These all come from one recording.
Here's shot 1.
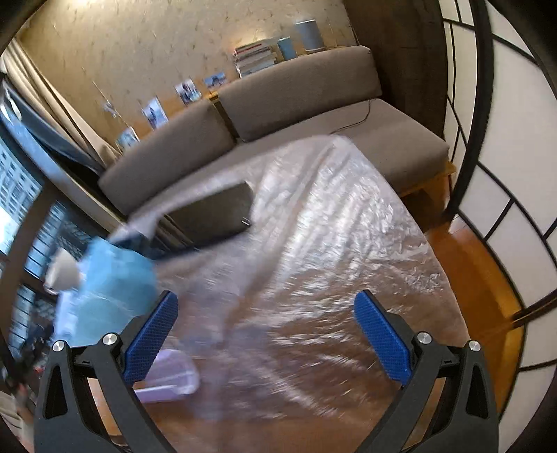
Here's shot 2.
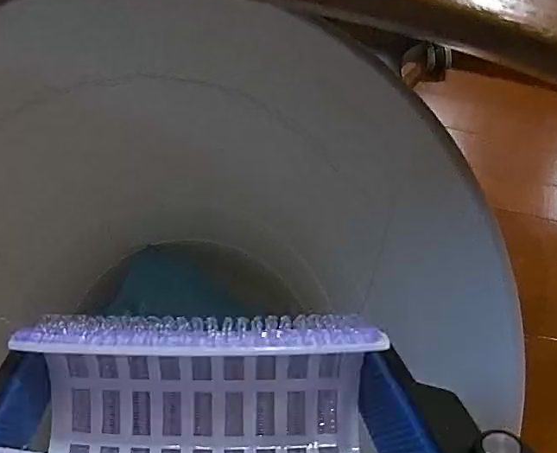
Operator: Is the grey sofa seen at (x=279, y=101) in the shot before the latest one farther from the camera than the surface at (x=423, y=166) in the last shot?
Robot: yes
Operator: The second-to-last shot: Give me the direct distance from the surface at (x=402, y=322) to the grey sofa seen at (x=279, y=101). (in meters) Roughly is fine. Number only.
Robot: 1.14
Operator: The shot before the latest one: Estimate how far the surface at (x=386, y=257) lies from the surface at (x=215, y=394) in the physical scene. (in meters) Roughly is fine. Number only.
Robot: 0.16
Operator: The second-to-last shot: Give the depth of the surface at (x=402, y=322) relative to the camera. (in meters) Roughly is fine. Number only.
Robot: 0.07
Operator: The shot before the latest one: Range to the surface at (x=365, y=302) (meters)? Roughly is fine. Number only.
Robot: 0.09
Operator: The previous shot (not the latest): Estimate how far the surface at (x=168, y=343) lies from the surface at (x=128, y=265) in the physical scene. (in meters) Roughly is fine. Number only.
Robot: 0.08
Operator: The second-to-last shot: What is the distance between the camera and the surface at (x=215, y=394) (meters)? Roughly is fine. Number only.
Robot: 0.12
